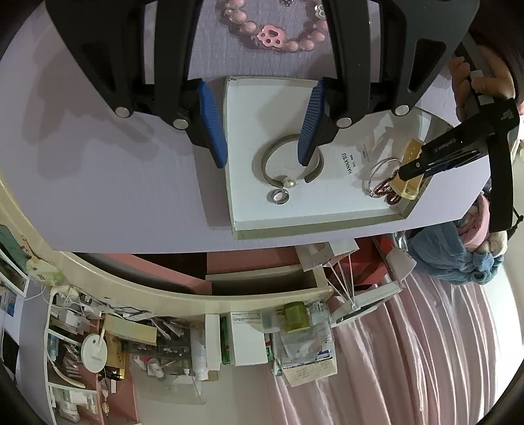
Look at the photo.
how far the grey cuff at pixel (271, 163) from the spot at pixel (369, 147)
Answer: 12.3 cm
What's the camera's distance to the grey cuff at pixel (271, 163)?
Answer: 21.2 cm
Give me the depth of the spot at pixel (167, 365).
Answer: 58.9 cm
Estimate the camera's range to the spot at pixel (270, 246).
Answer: 32.2 cm
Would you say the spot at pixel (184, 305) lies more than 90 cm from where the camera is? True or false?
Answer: false
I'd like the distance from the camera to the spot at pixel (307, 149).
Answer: 10.3 cm
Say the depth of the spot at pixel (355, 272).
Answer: 67.4 cm
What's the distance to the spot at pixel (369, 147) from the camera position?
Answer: 21.1 cm
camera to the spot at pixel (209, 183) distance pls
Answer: 21.9 cm
